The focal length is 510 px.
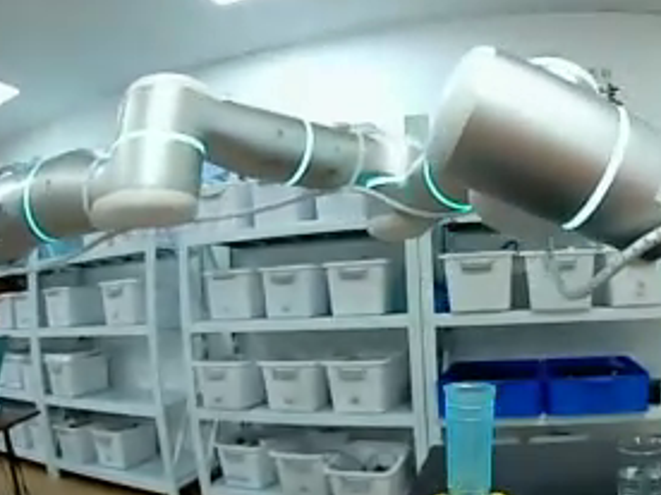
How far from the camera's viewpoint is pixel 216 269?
2828 millimetres

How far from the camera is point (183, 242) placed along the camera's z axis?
252.2 centimetres

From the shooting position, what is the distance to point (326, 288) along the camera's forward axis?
230.2cm

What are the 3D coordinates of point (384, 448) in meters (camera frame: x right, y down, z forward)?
(0.220, 0.911, 2.173)

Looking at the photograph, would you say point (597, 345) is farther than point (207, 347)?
No

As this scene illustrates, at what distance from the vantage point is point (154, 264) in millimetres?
2507

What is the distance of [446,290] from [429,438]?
0.623m

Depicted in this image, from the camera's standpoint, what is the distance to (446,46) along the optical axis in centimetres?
265.8

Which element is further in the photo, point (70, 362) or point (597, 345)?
point (70, 362)

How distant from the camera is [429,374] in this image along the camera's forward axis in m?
1.965

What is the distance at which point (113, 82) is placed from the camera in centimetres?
338.9

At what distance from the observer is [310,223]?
87.53 inches

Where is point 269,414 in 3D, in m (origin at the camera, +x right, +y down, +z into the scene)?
(-0.301, 0.738, 2.201)

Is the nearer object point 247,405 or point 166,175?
point 166,175

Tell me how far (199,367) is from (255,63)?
189.2cm

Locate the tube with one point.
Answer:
(470, 441)

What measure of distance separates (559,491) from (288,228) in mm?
1830

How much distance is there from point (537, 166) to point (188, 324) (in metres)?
2.321
